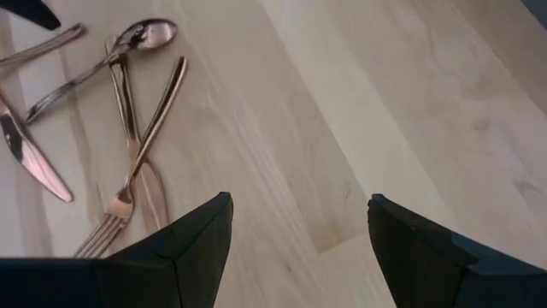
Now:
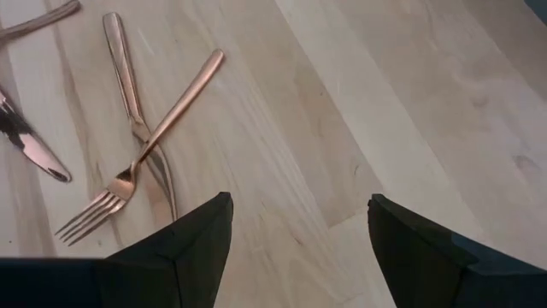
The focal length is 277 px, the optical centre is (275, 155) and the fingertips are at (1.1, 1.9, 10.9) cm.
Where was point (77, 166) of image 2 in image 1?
[78, 185]
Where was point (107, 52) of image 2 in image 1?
[108, 72]
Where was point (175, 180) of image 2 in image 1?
[169, 201]
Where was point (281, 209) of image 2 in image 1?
[271, 233]
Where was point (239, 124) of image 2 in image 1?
[233, 147]
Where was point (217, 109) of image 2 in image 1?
[212, 131]
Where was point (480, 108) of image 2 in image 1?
[481, 132]
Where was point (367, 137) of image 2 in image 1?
[361, 160]
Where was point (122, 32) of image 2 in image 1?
[122, 52]
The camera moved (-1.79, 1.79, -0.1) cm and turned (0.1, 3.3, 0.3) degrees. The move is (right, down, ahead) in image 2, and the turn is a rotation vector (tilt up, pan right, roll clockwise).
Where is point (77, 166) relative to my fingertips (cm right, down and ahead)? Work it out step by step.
Match in image 1: (78, 185)
Lens distortion: small
Without the rotation = (78, 185) rotated by (-0.1, -3.3, -0.3) degrees = (53, 188)
Parallax in x = 53 - 77 = -24 px
Pixels from centre = 53 - 275 = -222 px
Depth = (focal length * move right - pixels from centre * move ahead) / parallax = (277 * (-1.79) - (-222) * (-0.1)) / (-24) = (-495.83 - 22.2) / (-24) = -518.03 / (-24) = 21.6 cm
Right of the camera: about -15.7 cm
Down from the camera: about 0.8 cm
Offset = (right, down, depth) - fingertips = (-15.7, 0.8, 21.6) - (1.1, 1.9, 10.9) = (-16.8, -1.1, 10.7) cm
Between the fingers? no
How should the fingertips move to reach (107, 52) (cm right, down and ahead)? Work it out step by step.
Match in image 1: (108, 72)
Lens distortion: small
Without the rotation = (108, 72) rotated by (-0.1, -3.3, -0.3) degrees = (85, 70)
Parallax in x = 85 - 107 = -22 px
Pixels from centre = 85 - 275 = -190 px
Depth = (focal length * move right - pixels from centre * move ahead) / parallax = (277 * (-1.79) - (-190) * (-0.1)) / (-22) = (-495.83 - 19) / (-22) = -514.83 / (-22) = 23.4 cm
Right of the camera: about -14.4 cm
Down from the camera: about -8.8 cm
Offset = (right, down, depth) - fingertips = (-14.4, -8.8, 23.4) - (1.1, 1.9, 10.9) = (-15.5, -10.7, 12.5) cm
Between the fingers? no
